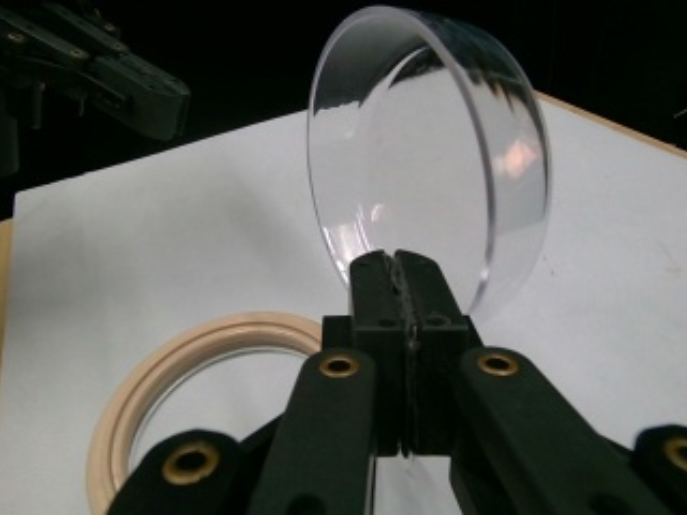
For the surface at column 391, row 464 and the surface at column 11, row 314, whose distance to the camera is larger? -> the surface at column 11, row 314
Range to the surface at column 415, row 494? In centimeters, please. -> approx. 20 cm
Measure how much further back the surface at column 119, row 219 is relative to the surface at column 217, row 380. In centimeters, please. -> approx. 13 cm
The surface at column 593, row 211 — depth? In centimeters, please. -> approx. 33 cm
